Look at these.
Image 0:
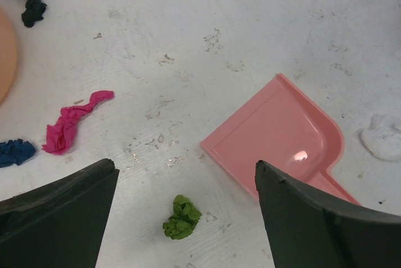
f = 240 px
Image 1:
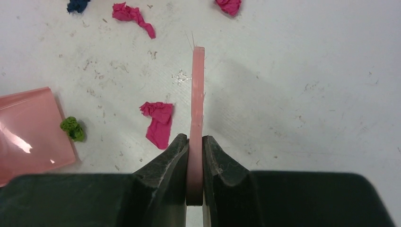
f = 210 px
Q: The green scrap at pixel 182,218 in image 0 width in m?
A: 0.029 metres
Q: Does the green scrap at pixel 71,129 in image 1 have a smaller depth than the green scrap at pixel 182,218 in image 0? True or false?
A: false
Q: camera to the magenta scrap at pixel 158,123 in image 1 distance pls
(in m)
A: 0.350 metres
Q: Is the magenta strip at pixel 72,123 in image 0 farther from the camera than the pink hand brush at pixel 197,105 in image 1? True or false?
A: true
